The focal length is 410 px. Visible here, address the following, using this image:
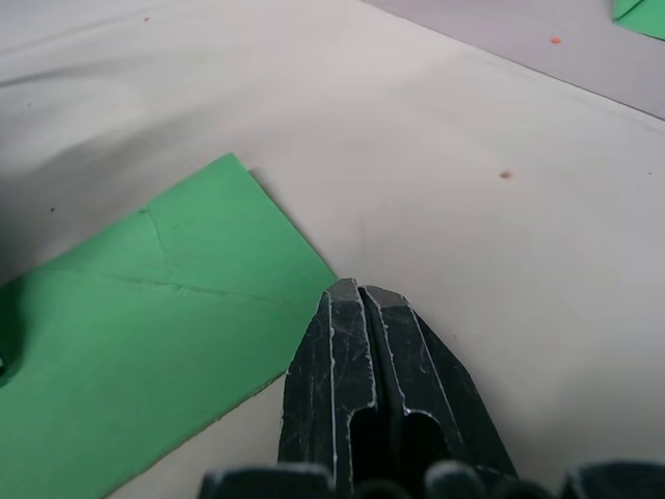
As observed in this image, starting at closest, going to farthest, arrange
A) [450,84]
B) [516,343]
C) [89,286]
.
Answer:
[516,343] < [89,286] < [450,84]

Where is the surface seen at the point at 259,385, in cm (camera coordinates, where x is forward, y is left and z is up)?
(9.5, 1.7, -3.3)

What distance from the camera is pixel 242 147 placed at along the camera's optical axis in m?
0.16

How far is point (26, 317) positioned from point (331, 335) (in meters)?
0.10

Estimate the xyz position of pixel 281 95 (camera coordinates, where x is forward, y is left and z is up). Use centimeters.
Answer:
(17.9, 2.3, 6.7)

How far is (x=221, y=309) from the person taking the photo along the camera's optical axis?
110 millimetres

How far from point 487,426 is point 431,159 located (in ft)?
0.33

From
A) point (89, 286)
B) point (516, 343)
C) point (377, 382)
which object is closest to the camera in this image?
point (377, 382)

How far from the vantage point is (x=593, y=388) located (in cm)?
8.8

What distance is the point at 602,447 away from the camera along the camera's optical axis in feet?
0.27

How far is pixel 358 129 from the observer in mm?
158

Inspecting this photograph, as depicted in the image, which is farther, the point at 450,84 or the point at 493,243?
the point at 450,84

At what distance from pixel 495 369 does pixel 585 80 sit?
13.9cm

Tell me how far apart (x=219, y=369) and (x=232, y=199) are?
60mm

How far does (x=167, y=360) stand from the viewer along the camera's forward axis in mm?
102

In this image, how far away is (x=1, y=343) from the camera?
0.11 meters

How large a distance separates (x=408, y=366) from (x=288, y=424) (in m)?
0.02

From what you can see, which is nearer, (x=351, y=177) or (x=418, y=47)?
(x=351, y=177)

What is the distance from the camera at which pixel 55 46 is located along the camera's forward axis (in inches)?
9.41

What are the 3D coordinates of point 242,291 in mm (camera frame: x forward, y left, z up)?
(114, 25, -13)

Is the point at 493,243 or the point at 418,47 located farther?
the point at 418,47

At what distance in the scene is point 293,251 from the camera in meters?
0.12
